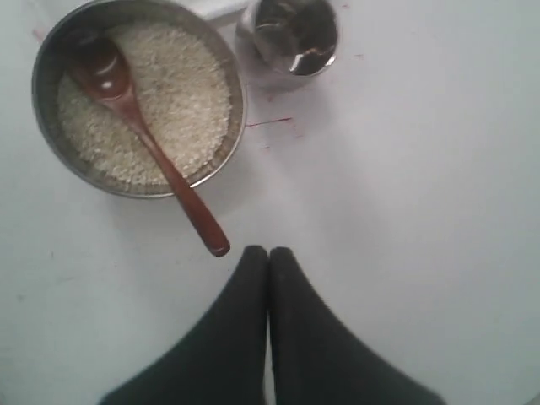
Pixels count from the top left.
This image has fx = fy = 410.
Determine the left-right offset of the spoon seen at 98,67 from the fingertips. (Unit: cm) 11.4 centimetres to the left
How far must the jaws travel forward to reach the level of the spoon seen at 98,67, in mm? 196 millimetres
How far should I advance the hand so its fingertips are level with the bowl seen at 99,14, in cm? 19.8 centimetres
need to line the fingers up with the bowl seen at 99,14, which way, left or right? Left
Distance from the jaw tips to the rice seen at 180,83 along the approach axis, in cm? 21.6 centimetres
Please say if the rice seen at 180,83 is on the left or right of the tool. Left
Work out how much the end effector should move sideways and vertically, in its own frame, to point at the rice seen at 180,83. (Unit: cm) 6.3 centimetres to the left; 3.3 centimetres up
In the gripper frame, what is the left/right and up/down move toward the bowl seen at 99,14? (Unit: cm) 10.9 centimetres to the left; 7.9 centimetres up
